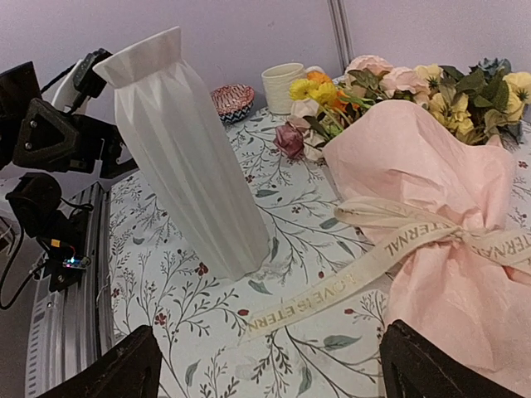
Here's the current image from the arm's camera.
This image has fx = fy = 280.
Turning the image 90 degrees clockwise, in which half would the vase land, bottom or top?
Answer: Top.
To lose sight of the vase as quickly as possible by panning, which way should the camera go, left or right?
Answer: Right.
